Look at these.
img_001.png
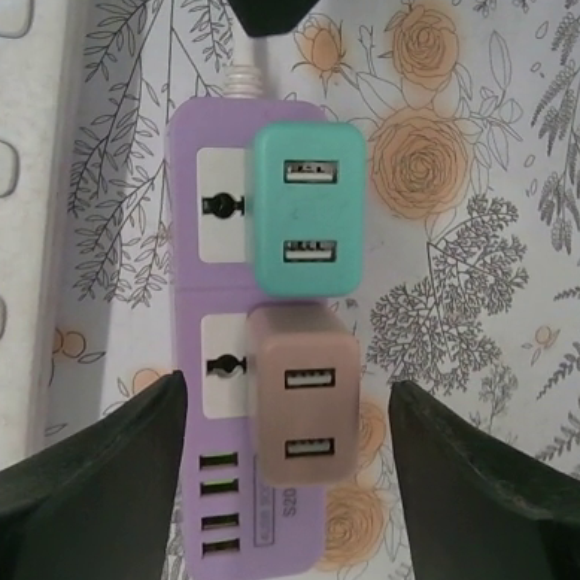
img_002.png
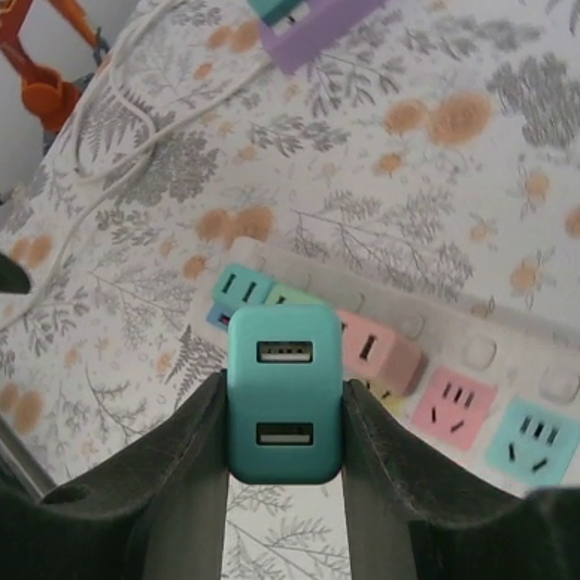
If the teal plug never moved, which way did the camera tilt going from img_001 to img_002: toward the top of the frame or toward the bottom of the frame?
toward the top of the frame
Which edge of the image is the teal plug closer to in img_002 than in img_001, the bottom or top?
bottom
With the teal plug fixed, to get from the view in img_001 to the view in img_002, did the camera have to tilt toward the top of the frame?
yes
